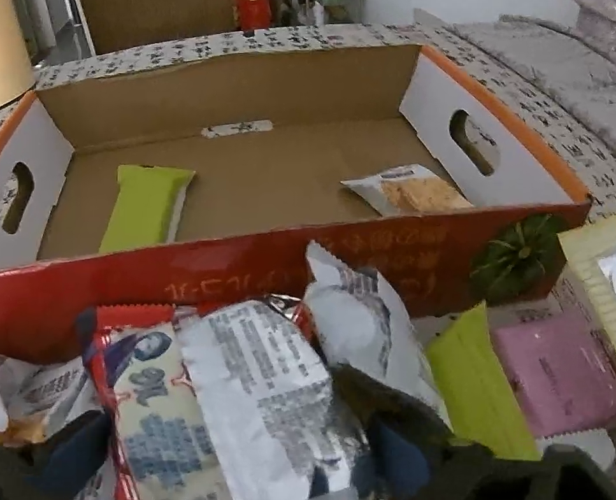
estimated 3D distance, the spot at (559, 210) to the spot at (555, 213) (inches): 0.1
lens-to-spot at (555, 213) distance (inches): 8.1
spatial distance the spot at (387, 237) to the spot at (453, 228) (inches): 1.2
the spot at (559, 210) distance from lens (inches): 8.1
